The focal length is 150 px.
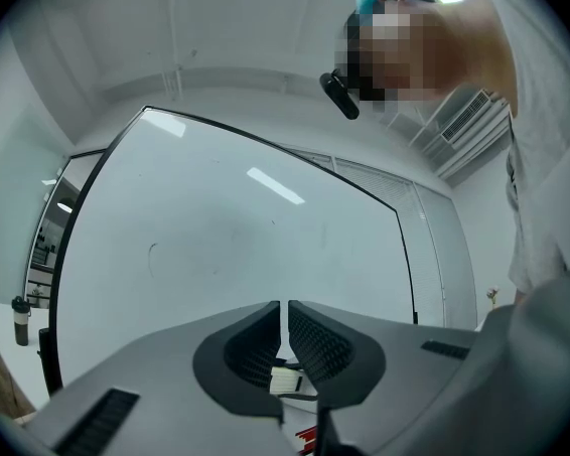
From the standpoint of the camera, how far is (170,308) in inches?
7.65

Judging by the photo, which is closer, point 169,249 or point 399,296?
point 169,249

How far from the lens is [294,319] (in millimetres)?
97

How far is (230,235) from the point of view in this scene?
28.7 centimetres

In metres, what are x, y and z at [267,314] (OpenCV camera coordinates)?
(-0.011, 0.055, 0.088)

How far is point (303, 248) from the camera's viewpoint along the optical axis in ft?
1.193

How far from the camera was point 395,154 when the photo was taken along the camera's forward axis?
5.162 feet

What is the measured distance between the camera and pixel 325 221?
43.3cm

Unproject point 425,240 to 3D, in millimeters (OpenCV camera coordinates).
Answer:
(1371, 113, 1176)

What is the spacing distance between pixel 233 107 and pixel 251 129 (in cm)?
44.6

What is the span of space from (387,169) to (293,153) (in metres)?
1.470

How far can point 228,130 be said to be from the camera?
14.64 inches

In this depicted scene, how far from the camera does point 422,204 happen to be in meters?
1.350

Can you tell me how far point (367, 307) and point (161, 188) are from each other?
0.617 metres

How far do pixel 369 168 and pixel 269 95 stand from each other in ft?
4.738

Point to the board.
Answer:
(244, 245)

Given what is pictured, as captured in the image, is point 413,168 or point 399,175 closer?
point 399,175

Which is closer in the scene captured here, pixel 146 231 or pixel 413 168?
pixel 146 231
